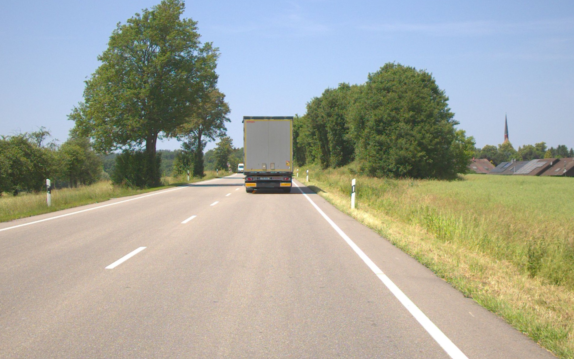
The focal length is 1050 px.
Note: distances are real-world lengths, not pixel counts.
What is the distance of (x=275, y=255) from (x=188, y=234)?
523cm

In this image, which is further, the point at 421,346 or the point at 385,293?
the point at 385,293

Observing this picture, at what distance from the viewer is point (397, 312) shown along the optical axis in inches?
432

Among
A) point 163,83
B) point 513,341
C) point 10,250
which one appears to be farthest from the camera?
point 163,83

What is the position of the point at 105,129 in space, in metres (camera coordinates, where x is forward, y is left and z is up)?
(77.74, 13.43, 3.70)

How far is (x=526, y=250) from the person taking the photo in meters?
19.4

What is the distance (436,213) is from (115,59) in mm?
52572

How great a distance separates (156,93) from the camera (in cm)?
7310

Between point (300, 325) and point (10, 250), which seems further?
point (10, 250)

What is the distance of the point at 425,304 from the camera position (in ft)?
37.8

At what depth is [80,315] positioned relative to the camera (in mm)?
10580

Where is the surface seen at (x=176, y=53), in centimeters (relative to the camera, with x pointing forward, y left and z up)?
(7288, 765, 869)

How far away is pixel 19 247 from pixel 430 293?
899cm

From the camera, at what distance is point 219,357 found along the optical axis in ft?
27.5

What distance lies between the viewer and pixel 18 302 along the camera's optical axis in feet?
37.7

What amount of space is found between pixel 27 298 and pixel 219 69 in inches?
2527

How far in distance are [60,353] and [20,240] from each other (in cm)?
1267

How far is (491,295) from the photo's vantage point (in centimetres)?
1183

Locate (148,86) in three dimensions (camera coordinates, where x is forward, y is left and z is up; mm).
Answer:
(73376, 9649, 6456)

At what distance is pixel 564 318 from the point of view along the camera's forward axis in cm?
1129

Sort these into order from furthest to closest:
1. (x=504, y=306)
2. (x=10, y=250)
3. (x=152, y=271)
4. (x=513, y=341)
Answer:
(x=10, y=250) > (x=152, y=271) > (x=504, y=306) > (x=513, y=341)

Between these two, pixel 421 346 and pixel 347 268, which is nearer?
pixel 421 346

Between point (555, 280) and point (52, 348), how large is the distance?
9.23 m
